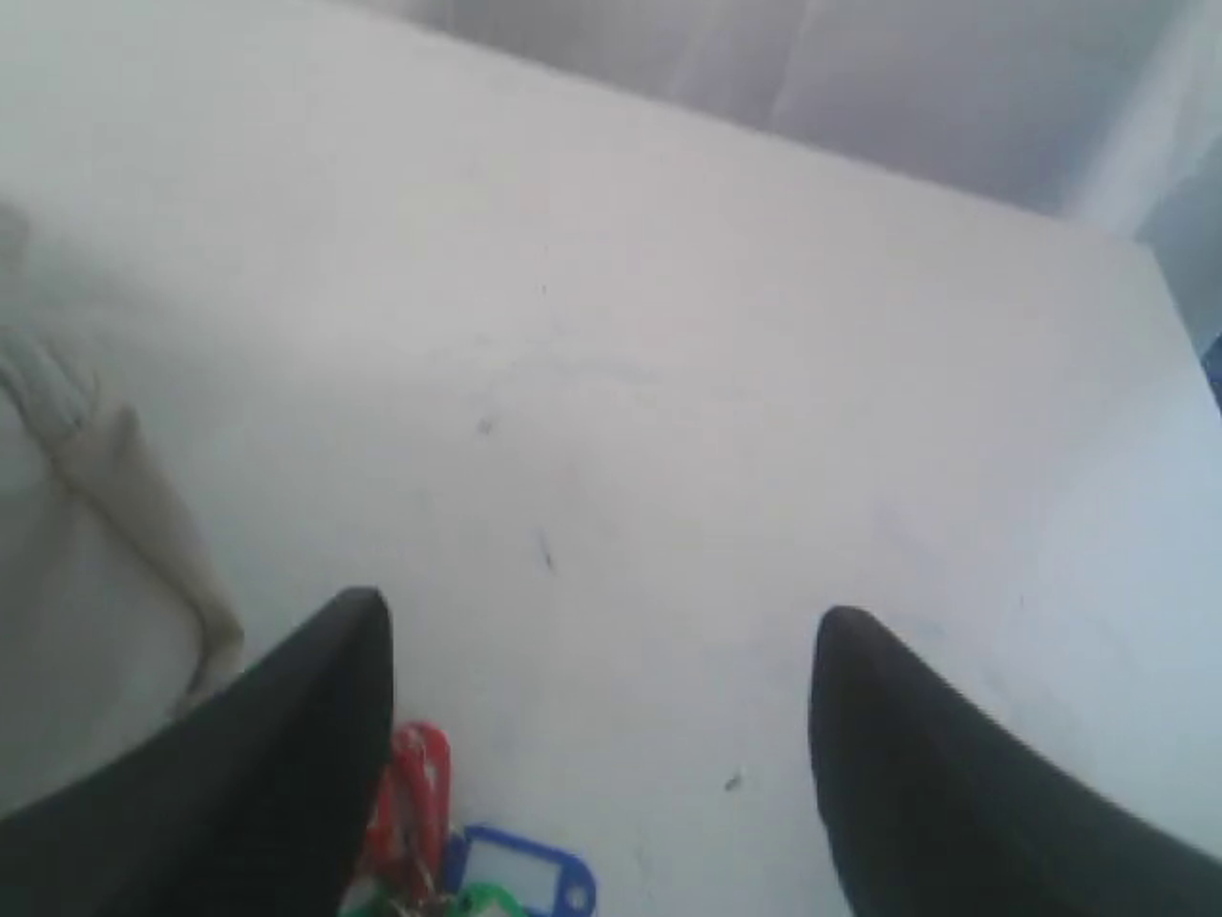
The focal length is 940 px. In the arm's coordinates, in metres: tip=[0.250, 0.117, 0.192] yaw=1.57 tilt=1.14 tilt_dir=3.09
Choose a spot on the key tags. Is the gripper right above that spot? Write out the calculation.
Key tags: at (480, 870)
Where the gripper would land: below the picture
Offset right in the picture ≈ -0.011 m
Offset up in the picture ≈ 0.043 m
Picture right, in the arm's axes = (cos(yaw), sin(yaw)) = (cos(1.57), sin(1.57)) = (0.001, 1.000)
Picture up, in the arm's axes = (-sin(yaw), cos(yaw)) = (-1.000, 0.001)
Move = offset right * picture right + offset up * picture up = -0.011 * (0.001, 1.000) + 0.043 * (-1.000, 0.001) = (-0.043, -0.011) m
Goal = tip + move = (0.250, 0.117) + (-0.043, -0.011) = (0.207, 0.106) m
Distance to move = sqrt((-0.043)^2 + (-0.011)^2) = 0.044 m
Lined up (within 0.02 m)? 0.044 >= 0.02, so no
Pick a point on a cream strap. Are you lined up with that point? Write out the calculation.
Cream strap: at (155, 537)
Where the gripper would land: below the picture
Offset right in the picture ≈ -0.115 m
Offset up in the picture ≈ 0.108 m
Picture right, in the arm's axes = (cos(yaw), sin(yaw)) = (cos(1.57), sin(1.57)) = (0.001, 1.000)
Picture up, in the arm's axes = (-sin(yaw), cos(yaw)) = (-1.000, 0.001)
Move = offset right * picture right + offset up * picture up = -0.115 * (0.001, 1.000) + 0.108 * (-1.000, 0.001) = (-0.108, -0.115) m
Goal = tip + move = (0.250, 0.117) + (-0.108, -0.115) = (0.142, 0.002) m
Distance to move = sqrt((-0.108)^2 + (-0.115)^2) = 0.158 m
Lined up (within 0.02 m)? 0.158 >= 0.02, so no
